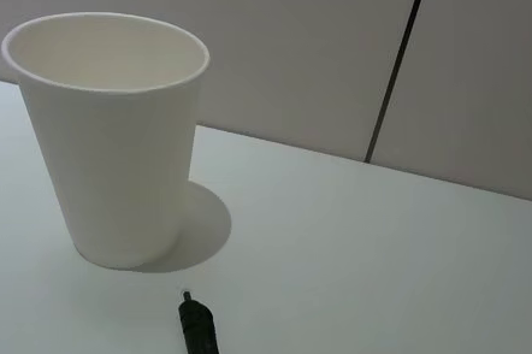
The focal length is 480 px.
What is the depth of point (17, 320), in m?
0.244
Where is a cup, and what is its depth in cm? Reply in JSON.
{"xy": [108, 81], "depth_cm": 26.1}
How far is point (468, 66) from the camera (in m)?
0.332
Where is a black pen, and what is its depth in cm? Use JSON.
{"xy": [197, 322], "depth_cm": 24.6}
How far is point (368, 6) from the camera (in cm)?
31.8
